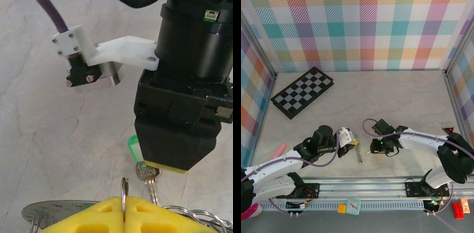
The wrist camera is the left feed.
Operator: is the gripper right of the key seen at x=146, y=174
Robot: No.
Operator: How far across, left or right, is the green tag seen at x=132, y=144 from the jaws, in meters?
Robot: Right by 0.011 m.
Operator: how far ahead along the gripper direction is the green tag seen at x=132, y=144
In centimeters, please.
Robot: Approx. 16.4 cm.
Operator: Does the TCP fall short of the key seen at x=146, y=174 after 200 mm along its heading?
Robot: No.
